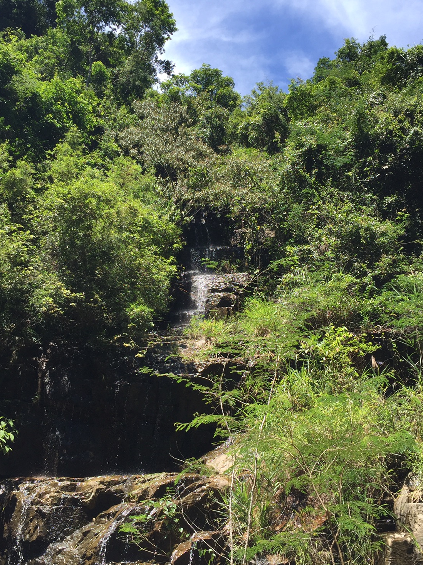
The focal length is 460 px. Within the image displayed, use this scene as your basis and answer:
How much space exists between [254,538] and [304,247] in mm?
7197

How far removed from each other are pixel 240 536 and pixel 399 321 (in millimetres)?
4139

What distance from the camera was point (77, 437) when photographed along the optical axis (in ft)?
28.5

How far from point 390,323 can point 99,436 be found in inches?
223

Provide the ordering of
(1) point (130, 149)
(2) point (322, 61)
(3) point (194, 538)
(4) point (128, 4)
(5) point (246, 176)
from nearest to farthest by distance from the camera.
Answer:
(3) point (194, 538), (5) point (246, 176), (1) point (130, 149), (2) point (322, 61), (4) point (128, 4)

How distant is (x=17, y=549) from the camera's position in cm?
655

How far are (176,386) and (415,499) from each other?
5018 millimetres

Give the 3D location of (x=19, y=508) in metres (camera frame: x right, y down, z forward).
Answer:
(-2.89, 3.39, 6.85)

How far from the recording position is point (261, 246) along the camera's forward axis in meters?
13.3

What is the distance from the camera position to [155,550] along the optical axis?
5912 mm

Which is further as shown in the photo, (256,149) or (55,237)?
(256,149)

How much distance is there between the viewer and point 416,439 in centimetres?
514

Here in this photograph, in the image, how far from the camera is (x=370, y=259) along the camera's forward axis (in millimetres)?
10246

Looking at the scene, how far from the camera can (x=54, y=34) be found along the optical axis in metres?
25.6

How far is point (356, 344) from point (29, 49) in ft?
77.9

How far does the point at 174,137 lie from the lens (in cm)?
1783

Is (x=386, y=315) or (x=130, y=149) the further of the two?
(x=130, y=149)

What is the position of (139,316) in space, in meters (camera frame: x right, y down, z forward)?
(-1.41, 0.66, 9.06)

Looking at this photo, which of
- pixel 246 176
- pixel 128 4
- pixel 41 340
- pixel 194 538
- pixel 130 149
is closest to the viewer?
pixel 194 538

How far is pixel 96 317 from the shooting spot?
9305 mm

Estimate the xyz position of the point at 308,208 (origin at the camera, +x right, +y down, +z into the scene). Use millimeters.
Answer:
(2549, -1928, 12324)

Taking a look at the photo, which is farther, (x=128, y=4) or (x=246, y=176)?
(x=128, y=4)

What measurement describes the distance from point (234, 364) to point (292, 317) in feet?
8.48
